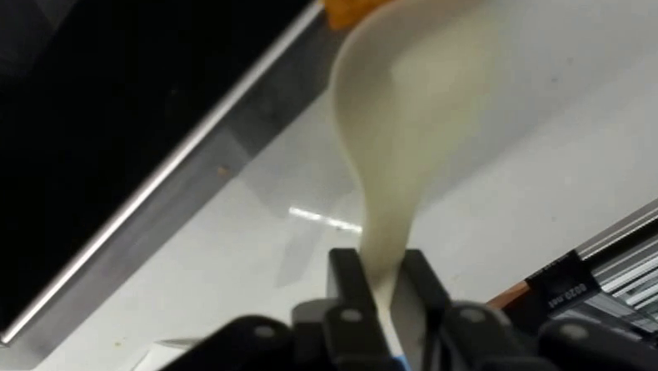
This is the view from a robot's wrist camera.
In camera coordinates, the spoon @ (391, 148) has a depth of 15 centimeters.
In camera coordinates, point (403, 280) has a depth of 16 centimeters.
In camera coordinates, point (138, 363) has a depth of 21 centimeters.
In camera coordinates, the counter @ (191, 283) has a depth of 18 centimeters.
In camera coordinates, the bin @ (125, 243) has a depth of 15 centimeters.
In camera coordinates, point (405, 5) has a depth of 13 centimeters.
